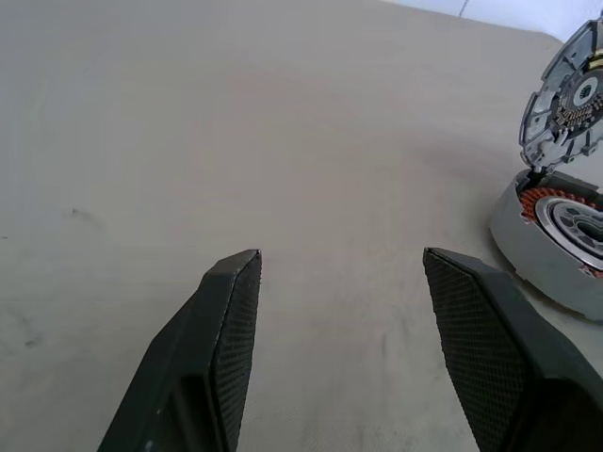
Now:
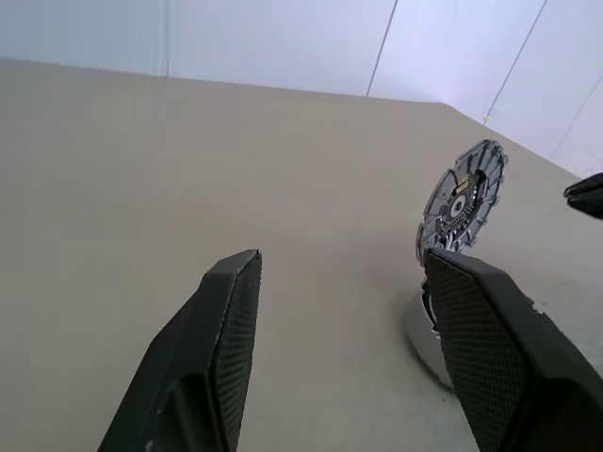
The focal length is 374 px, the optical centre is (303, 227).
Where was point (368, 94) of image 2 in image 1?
[462, 14]
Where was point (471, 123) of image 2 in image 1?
hidden
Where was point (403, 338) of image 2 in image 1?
[484, 236]
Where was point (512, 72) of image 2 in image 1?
out of view
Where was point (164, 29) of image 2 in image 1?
out of view
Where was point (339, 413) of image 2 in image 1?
[413, 286]
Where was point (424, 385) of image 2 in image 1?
hidden
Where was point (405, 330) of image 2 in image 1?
[487, 229]
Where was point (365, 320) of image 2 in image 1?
[444, 213]
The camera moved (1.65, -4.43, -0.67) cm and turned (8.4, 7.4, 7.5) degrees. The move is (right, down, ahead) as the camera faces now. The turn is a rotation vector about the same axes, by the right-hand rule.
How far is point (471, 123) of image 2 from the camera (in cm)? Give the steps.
In image 1: hidden, so can't triangulate
Depth by eye ≈ 83.1 cm
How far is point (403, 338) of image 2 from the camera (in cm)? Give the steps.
In image 1: (484, 236)
Lens distortion: small
Without the rotation = (484, 236) rotated by (-8.4, -7.4, -7.5) degrees = (432, 270)
Shift in y = 270 - 338 = -68 px
Pixels from centre = 270 - 227 = 43 px
Depth = (focal length · move down - pixels from centre · move ahead) / shift = (374 · (-4.43) - 43 · (-0.67)) / (-68) = (-1656.82 - (-28.81)) / (-68) = -1628.01 / (-68) = 23.9 cm
